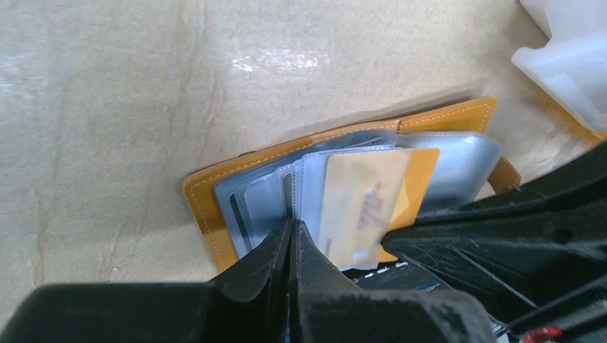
To bring the tool in line with the pale VIP card at pixel (365,174), nudge it right.
